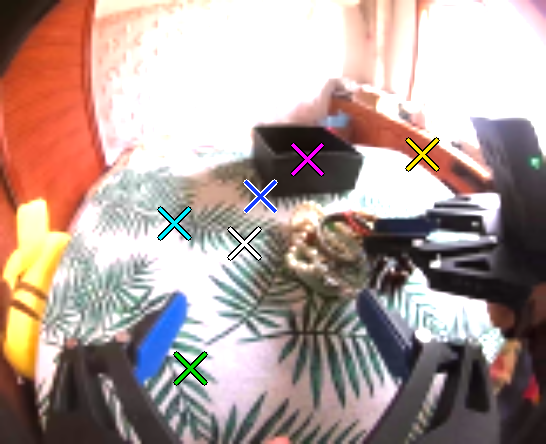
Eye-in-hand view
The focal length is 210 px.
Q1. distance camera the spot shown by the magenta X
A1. 22.3 cm

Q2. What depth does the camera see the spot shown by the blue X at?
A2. 25.6 cm

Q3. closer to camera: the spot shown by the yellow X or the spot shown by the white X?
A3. The spot shown by the white X

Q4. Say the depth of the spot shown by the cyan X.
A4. 21.2 cm

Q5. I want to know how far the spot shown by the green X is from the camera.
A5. 11.2 cm

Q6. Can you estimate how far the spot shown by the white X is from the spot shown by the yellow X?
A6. 148.2 cm

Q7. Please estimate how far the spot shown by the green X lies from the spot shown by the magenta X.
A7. 22.7 cm

